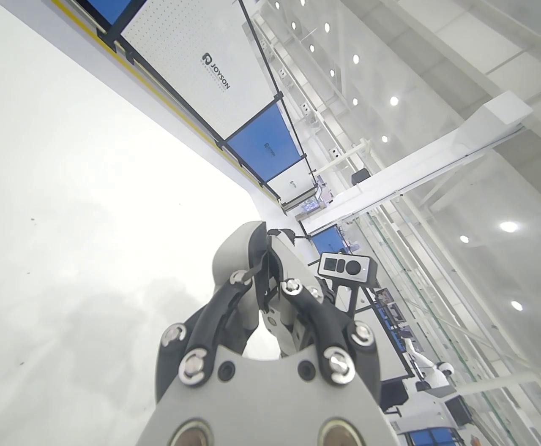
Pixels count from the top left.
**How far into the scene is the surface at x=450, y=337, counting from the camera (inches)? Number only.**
163.3

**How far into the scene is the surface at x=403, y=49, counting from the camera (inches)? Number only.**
111.9

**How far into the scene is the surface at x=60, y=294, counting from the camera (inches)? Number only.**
6.3

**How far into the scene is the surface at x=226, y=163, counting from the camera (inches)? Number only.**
93.3

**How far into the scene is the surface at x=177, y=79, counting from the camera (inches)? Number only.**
64.3

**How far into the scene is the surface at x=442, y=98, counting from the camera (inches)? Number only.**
105.8

